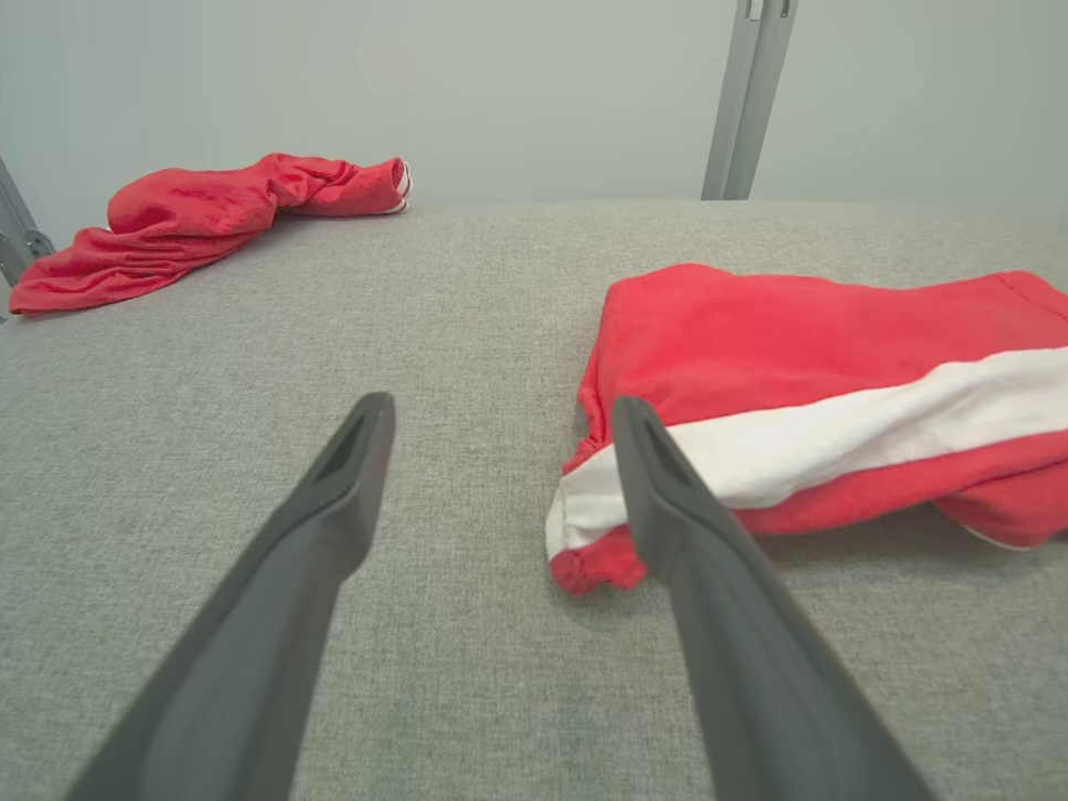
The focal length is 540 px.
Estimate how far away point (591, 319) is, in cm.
28.4
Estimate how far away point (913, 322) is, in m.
0.199
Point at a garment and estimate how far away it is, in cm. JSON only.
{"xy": [188, 215], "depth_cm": 34.3}
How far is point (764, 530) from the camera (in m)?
0.158
